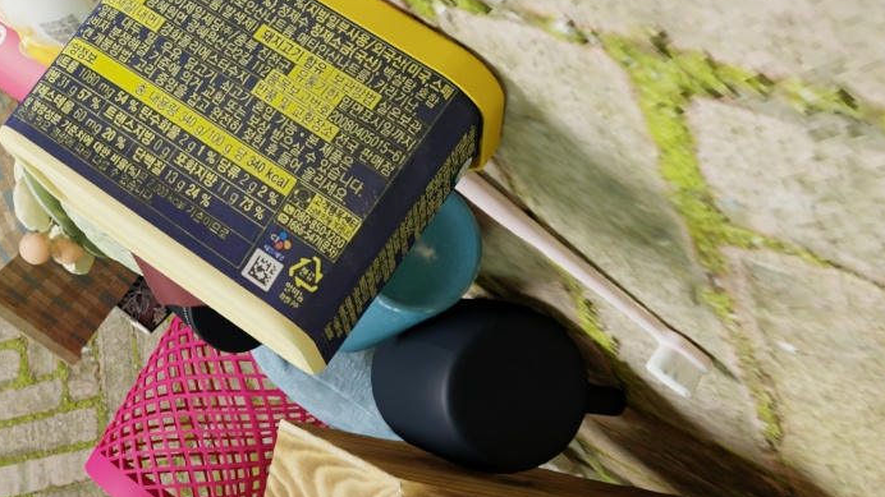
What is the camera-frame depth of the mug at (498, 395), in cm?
59.7
